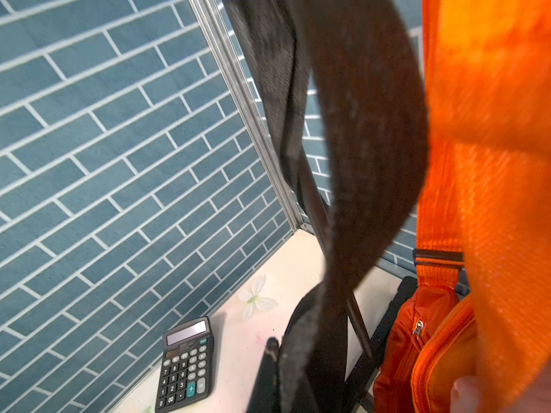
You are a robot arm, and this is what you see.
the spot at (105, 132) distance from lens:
405 mm
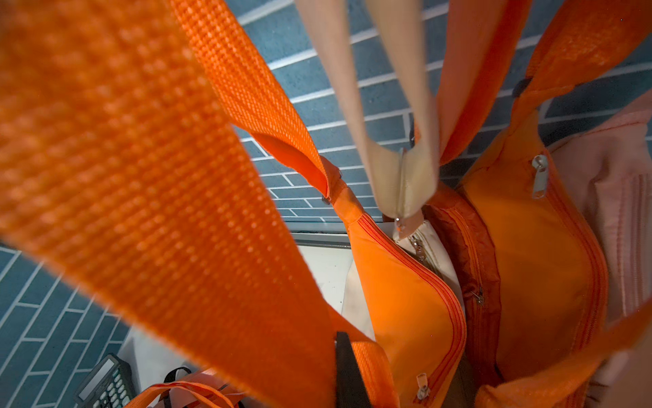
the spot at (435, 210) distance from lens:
275 mm
